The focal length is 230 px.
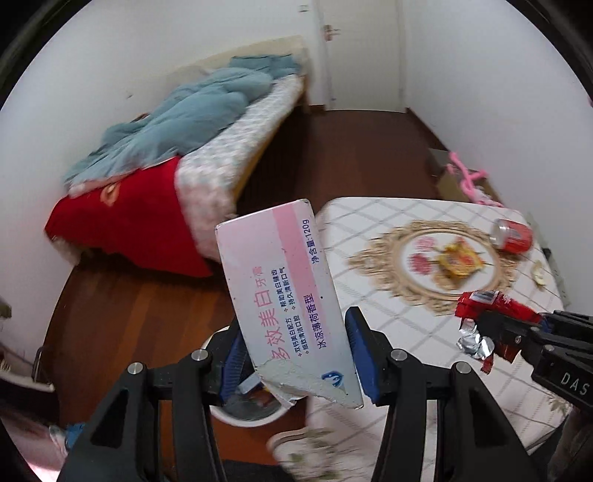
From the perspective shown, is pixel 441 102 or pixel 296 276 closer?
pixel 296 276

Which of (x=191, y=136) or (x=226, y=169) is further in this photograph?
(x=191, y=136)

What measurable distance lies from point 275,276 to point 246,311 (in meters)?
0.023

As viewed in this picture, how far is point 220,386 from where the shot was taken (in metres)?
0.068

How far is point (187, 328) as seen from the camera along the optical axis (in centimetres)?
79.8

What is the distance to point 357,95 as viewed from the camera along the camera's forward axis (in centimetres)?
196.7

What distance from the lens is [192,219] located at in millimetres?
636

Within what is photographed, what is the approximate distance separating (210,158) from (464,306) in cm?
71.2

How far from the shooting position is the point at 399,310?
0.315m

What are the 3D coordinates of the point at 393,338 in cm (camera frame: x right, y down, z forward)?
(13.6, 12.5, 28.9)

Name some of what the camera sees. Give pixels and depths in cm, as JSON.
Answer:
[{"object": "bed", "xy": [193, 148], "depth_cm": 68.6}, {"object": "white waste bin", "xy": [245, 412], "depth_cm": 45.4}, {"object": "wrapper", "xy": [489, 308], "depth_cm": 13.4}]

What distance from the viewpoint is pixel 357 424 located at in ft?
0.729

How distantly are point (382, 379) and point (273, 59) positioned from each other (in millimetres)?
2436

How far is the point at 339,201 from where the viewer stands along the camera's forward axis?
485 millimetres

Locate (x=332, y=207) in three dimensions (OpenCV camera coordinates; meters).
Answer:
(0.072, -0.095, 0.477)

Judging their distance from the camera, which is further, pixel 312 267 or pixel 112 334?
pixel 112 334

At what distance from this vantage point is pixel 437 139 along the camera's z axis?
4.724ft

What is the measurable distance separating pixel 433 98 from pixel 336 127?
0.926m
